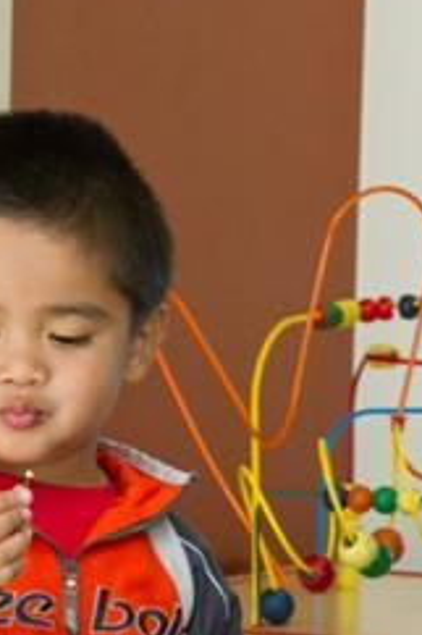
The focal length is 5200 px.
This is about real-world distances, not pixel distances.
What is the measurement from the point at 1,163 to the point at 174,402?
7.36 ft

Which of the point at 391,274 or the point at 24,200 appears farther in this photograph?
the point at 391,274

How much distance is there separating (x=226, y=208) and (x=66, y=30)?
0.81 m

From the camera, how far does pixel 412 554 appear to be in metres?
6.09

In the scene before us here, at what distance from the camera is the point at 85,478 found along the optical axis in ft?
9.95

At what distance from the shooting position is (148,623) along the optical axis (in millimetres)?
2965

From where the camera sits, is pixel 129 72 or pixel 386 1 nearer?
pixel 129 72

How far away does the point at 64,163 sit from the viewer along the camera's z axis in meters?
2.94

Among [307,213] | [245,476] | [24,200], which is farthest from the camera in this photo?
[307,213]

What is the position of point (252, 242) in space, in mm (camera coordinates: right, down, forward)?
(46, -81, 5652)

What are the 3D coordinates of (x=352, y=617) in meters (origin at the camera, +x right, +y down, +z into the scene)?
(0.13, 0.27, 4.66)

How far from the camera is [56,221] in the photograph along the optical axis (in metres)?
2.89

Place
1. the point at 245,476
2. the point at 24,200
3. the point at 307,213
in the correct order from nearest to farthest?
the point at 24,200
the point at 245,476
the point at 307,213

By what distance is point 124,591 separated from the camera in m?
2.95

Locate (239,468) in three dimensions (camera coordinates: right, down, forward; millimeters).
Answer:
(29, 151, 5192)

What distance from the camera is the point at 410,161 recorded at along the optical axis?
6.07 m

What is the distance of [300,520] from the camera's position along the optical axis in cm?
603

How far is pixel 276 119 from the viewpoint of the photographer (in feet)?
18.8

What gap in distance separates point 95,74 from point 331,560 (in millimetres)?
588

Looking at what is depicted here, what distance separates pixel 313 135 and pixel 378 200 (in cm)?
22

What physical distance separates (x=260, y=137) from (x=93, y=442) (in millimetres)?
2671

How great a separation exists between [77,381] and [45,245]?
3.4 inches

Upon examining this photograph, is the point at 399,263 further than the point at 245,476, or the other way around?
the point at 399,263
